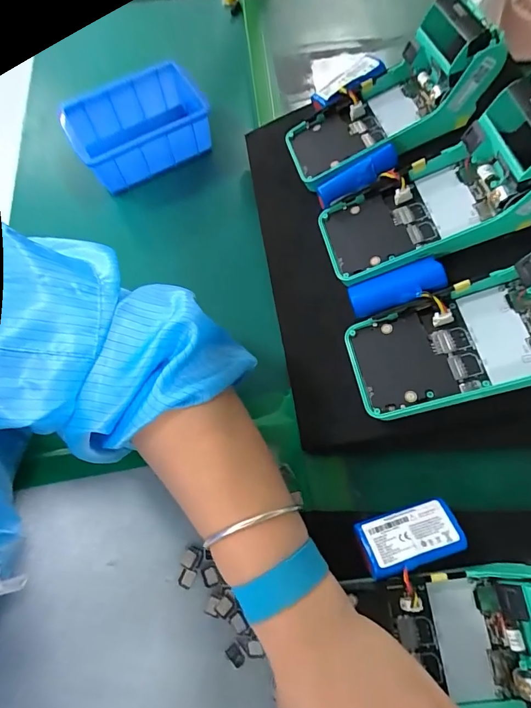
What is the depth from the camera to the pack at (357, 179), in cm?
32.2
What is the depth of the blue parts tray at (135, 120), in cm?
42.9
